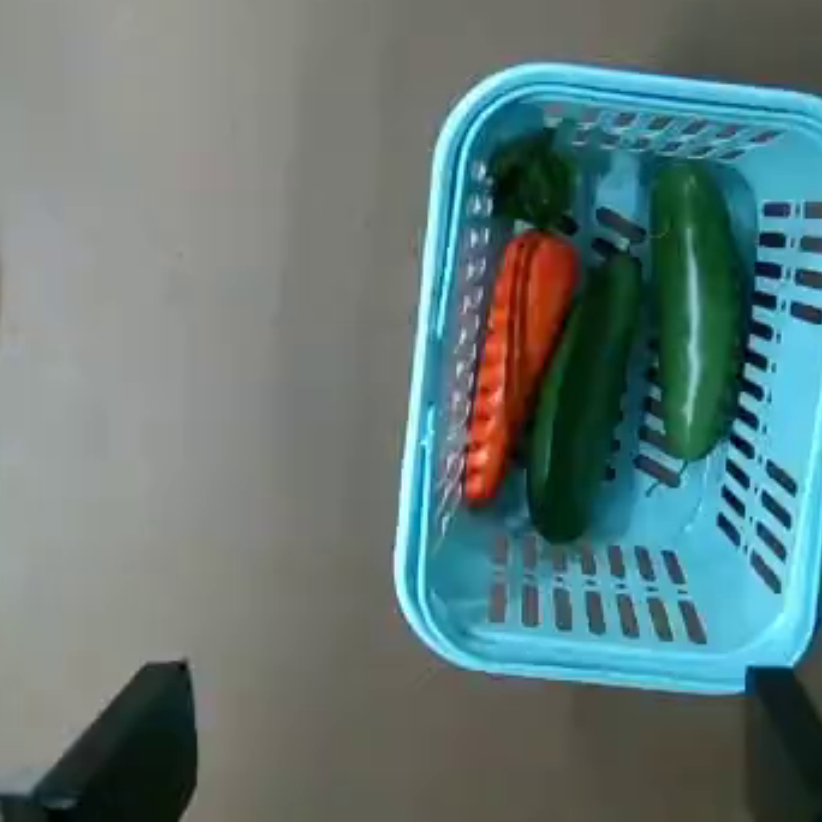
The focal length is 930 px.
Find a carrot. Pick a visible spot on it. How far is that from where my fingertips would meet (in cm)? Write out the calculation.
Where the fingertips would meet: pixel (475, 673), depth ≈ 15.6 cm
Carrot: pixel (517, 361), depth ≈ 52.8 cm
Ahead = object depth - fingertip depth = 52.8 - 15.6 = 37.2 cm
Right of the fingertips ≈ 0.3 cm
Down from the fingertips ≈ -4.7 cm
Straight-line distance = √(ahead² + right² + down²) = √(37.2² + 0.3² + (-4.7)²) = 37.5 cm
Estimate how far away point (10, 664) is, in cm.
59.0
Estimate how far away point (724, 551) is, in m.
0.529
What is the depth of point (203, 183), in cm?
54.6
